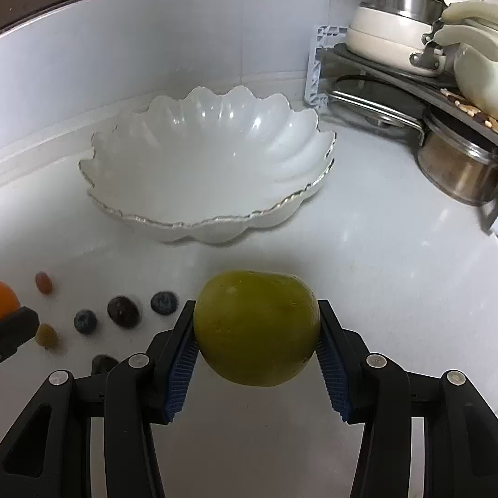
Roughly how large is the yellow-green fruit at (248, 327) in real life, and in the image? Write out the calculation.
Physical size ≈ 4.4 cm
Opposite edges: (193, 323), (319, 334)
Apparent size = √((319 − 193)² + (334 − 323)²) = 126 px
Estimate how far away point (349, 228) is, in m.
0.293
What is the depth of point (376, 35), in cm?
31.1
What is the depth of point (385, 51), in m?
0.314
